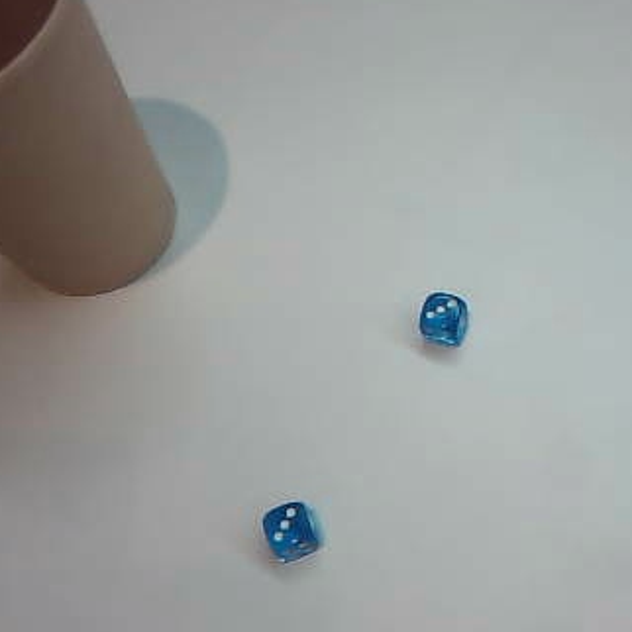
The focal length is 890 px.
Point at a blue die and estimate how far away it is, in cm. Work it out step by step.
Position in the image: (293, 530)
Endpoints: (267, 540), (319, 522)
Apparent span = √((319 − 267)² + (540 − 522)²) = 55 px
Actual span ≈ 1.4 cm
Distance from the camera = focal length × actual span ÷ apparent span = 890 × 1.4 ÷ 55 = 22.7 cm
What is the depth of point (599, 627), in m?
0.223
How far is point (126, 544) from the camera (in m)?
0.249
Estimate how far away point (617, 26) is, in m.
0.314
